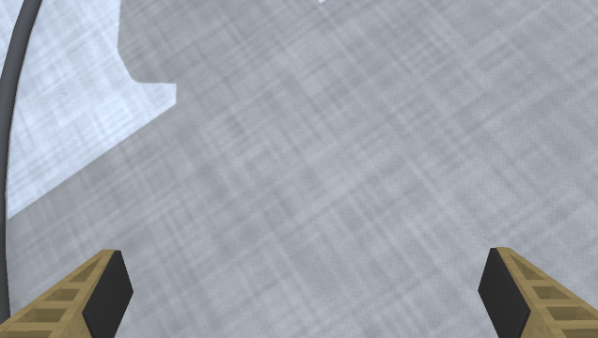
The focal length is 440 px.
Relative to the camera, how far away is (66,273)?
0.13 meters

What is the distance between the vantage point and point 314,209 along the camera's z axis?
12.2cm

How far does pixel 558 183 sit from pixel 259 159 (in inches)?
3.16

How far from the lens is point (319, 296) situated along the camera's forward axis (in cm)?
11.5

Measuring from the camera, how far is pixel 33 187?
0.476 ft

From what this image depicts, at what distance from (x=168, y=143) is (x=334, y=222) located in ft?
0.19

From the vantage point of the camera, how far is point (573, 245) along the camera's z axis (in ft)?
0.35

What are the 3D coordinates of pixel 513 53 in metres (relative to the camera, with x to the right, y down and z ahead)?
(0.060, -0.033, 0.125)

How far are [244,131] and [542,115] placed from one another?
83 mm

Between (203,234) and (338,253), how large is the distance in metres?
0.04

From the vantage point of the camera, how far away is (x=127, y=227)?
0.13 m

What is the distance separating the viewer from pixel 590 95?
117mm

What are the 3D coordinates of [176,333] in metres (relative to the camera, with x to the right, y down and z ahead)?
(-0.034, 0.046, 0.119)

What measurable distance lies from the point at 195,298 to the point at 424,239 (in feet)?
0.21

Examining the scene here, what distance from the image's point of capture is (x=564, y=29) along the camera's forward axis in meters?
0.12

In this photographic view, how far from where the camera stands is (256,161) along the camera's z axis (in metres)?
0.13

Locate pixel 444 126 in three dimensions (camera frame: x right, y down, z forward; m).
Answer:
(0.040, -0.012, 0.122)
